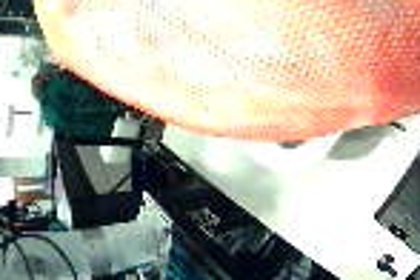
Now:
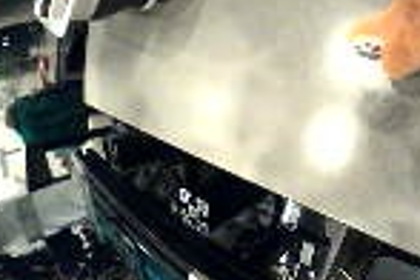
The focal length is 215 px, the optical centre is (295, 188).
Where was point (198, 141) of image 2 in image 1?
[331, 259]
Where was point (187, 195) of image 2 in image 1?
out of view
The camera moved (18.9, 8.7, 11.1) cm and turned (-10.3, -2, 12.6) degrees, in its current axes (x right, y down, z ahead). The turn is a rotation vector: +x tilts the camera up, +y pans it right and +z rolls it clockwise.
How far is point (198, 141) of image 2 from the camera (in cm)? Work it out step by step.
In image 1: (331, 259)
Lens distortion: too large to triangulate
Depth ≈ 21.9 cm
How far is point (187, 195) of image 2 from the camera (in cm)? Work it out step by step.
In image 1: out of view, so can't triangulate
Depth ≈ 24.3 cm
